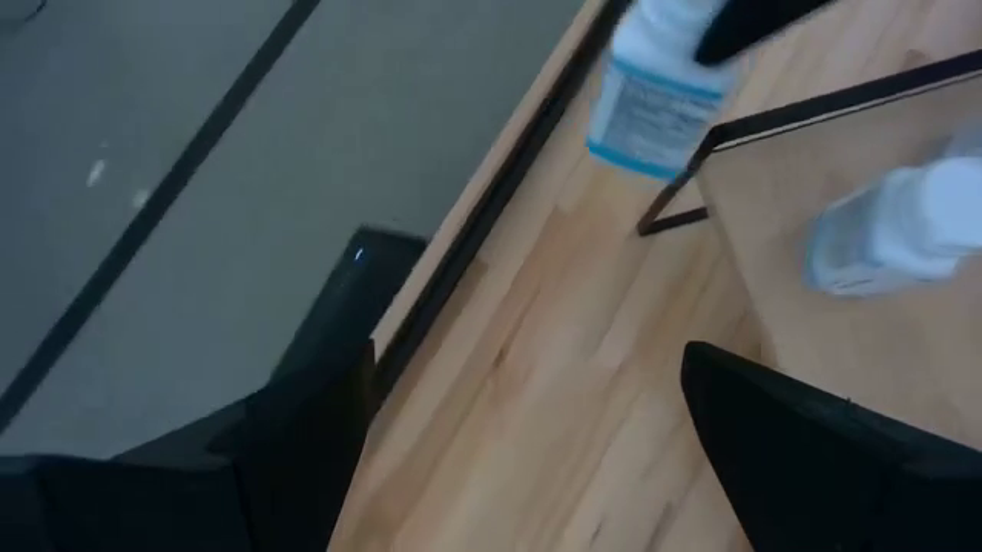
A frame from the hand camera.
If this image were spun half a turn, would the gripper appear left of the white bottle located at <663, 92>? No
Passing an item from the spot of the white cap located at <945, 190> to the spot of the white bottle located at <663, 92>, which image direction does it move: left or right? Left
